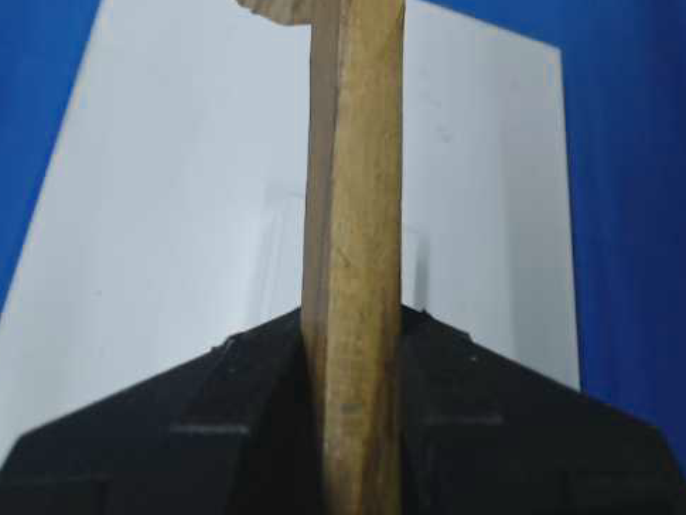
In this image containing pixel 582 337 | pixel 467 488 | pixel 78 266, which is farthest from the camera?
pixel 582 337

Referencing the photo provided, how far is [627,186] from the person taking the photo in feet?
1.43

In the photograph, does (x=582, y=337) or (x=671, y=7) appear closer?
(x=582, y=337)

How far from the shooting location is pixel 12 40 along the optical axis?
1.184ft

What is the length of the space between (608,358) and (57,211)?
22.6 centimetres

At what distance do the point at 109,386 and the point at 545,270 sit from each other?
0.620 feet

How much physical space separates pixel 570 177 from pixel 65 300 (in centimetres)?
23.4

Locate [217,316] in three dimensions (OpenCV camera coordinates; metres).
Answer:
(-0.045, 0.021, 0.329)

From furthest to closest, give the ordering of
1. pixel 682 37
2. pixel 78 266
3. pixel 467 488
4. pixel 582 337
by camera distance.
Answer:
pixel 682 37 > pixel 582 337 > pixel 78 266 > pixel 467 488

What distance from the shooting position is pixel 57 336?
0.31 metres

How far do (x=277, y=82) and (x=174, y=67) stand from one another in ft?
0.14

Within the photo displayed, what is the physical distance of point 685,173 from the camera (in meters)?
0.45

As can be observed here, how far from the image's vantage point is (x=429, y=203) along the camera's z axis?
15.33 inches

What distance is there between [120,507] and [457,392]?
0.04 meters

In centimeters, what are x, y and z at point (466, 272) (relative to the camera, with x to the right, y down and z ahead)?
(5.1, 0.6, 37.7)

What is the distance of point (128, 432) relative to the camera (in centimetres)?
8.2

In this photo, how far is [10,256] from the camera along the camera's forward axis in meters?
0.32

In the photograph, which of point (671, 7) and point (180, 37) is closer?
point (180, 37)

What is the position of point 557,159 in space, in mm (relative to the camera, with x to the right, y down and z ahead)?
(100, -46, 428)

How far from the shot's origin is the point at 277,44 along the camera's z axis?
0.41 m

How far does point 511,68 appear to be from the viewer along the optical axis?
1.471 feet

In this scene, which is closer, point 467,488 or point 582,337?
point 467,488

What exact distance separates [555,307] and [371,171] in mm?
274
